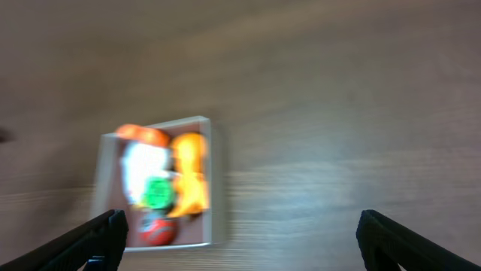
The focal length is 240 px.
Query: Are my finger tips less than 170 millimeters off from the orange toy at x=189, y=144?
Result: No
